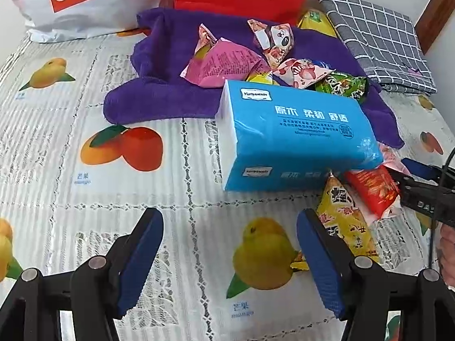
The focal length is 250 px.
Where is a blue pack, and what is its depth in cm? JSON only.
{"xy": [282, 138], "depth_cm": 19.5}
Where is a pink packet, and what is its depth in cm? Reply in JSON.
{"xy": [228, 59], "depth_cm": 24.9}
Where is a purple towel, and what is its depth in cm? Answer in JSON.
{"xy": [160, 94], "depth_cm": 23.5}
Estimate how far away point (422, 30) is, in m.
0.522
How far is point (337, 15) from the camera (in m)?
0.418
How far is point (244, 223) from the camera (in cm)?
20.7
